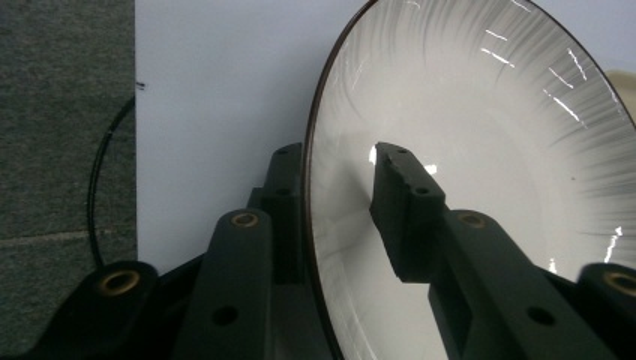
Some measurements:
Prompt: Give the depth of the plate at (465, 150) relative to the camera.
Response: Around 0.141 m

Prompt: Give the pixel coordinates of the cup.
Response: Not visible

